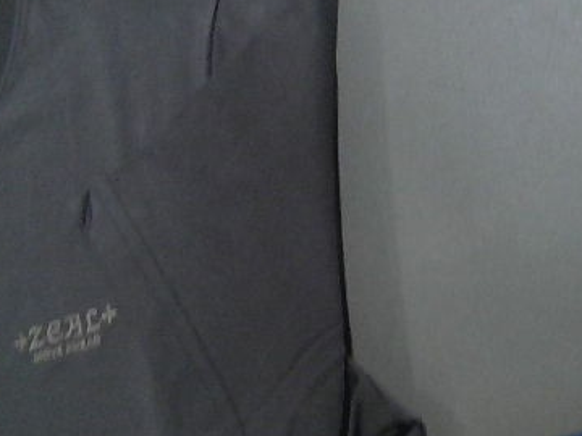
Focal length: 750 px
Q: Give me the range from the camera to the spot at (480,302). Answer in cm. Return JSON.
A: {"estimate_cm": 26.3}
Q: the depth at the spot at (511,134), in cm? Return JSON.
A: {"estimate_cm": 27.7}
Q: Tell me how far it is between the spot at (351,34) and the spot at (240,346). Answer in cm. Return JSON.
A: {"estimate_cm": 13.8}
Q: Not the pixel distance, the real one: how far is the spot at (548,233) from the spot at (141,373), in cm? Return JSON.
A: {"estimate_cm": 17.4}
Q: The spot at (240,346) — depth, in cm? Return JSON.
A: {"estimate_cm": 29.8}
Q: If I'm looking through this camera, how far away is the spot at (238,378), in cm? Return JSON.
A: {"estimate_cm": 29.5}
